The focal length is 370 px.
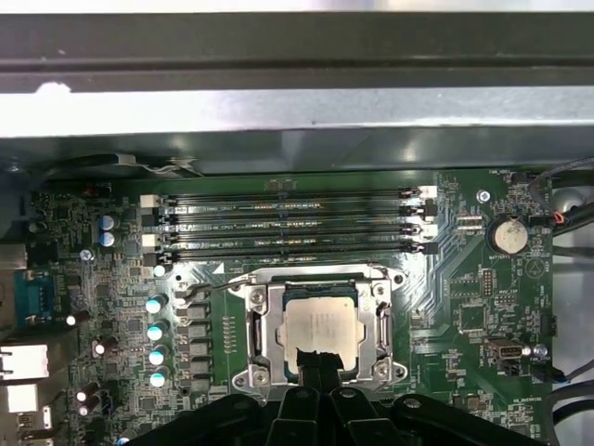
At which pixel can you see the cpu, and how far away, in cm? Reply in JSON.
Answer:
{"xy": [320, 323], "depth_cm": 20.8}

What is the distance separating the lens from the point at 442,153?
163 mm

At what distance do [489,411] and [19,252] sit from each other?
28.0 cm

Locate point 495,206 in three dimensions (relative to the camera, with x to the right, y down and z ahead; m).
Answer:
(0.119, -0.013, 0.219)

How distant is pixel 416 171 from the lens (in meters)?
0.21

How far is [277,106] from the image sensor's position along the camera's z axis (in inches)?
2.38

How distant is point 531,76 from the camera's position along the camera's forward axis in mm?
62

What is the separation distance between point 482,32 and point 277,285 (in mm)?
165

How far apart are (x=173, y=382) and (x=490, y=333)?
0.19 meters

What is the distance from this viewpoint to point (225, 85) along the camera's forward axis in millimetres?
60

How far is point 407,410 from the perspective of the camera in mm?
106

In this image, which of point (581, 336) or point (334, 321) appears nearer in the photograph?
point (334, 321)

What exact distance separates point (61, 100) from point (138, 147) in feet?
0.31

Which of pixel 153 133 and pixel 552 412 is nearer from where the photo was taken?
pixel 153 133

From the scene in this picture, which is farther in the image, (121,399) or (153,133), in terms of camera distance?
(121,399)

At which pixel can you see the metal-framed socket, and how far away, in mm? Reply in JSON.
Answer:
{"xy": [255, 335], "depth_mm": 210}

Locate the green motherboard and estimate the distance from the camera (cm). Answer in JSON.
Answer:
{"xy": [464, 289], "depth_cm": 22.0}

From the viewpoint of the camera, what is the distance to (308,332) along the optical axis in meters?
0.21

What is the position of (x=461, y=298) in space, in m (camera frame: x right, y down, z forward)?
(0.100, 0.042, 0.220)

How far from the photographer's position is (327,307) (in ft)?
0.68
